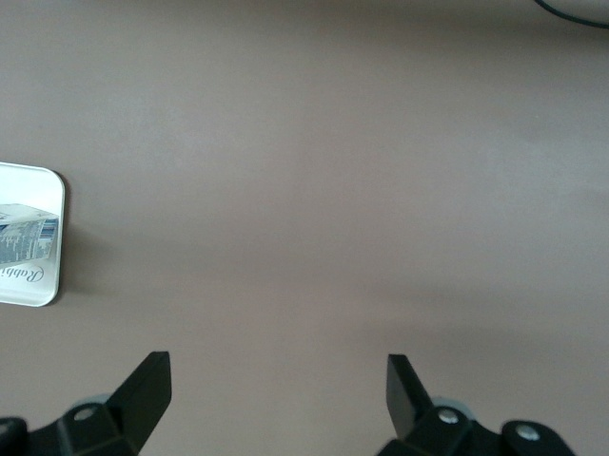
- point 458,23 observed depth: 54.6 centimetres.
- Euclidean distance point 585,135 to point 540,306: 27.3 centimetres.
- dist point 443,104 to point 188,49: 39.5 centimetres.
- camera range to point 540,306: 57.9 centimetres.
